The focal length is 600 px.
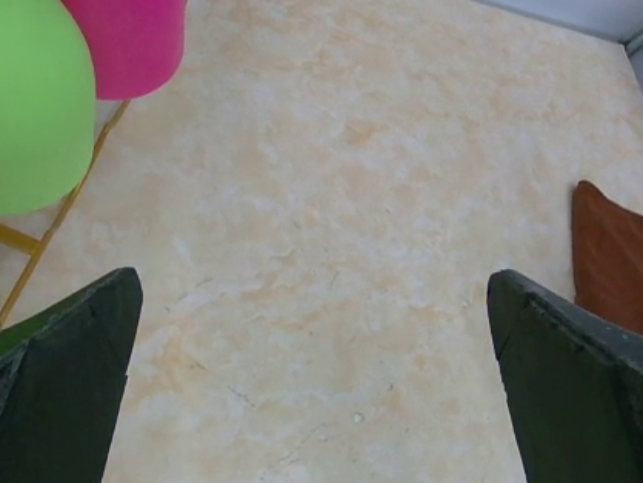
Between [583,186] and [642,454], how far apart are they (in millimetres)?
730

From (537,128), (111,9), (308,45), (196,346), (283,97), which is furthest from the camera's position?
(537,128)

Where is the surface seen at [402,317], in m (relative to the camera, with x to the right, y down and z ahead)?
(0.075, 0.071, 0.568)

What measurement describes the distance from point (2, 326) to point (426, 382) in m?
0.353

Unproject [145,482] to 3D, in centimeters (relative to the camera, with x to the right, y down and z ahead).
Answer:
(-12.2, 16.7, 42.2)

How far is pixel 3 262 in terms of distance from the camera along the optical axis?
1.415ft

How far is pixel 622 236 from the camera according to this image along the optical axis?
73.7 centimetres

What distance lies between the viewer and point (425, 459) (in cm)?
52.4

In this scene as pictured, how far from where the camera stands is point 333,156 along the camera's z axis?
0.605m

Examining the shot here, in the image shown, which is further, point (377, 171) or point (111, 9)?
point (377, 171)

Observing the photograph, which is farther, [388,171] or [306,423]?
[388,171]

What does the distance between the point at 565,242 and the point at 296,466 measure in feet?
1.393

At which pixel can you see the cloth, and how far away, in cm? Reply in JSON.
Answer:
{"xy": [629, 268], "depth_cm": 72.2}

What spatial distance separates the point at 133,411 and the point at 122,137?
227 millimetres

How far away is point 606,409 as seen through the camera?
0.091m

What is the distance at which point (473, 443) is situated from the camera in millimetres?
552

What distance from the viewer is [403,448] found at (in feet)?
1.703

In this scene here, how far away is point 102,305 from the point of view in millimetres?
125
